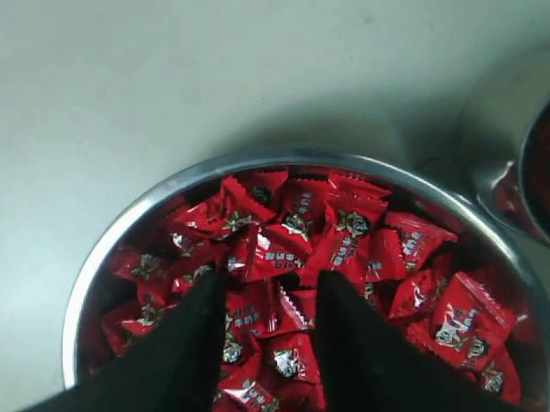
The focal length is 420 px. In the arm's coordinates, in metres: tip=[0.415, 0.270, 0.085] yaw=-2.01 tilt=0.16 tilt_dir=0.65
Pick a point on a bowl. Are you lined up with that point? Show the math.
Bowl: at (514, 287)
Going straight down, the gripper lands at: (294, 209)
Error right in the picture: about 0.094 m
Error up in the picture: about -0.024 m
Picture right, in the arm's axes = (cos(yaw), sin(yaw)) = (cos(-2.01), sin(-2.01)) = (-0.425, -0.905)
Picture up, in the arm's axes = (-sin(yaw), cos(yaw)) = (0.905, -0.425)
Move = error right * picture right + error up * picture up = 0.094 * (-0.425, -0.905) + (-0.024) * (0.905, -0.425) = (-0.062, -0.075) m
New position = tip + move = (0.415, 0.270) + (-0.062, -0.075) = (0.353, 0.195) m
Distance to move = sqrt((-0.062)^2 + (-0.075)^2) = 0.097 m
Lined up (within 0.02 m)? 0.097 >= 0.02, so no
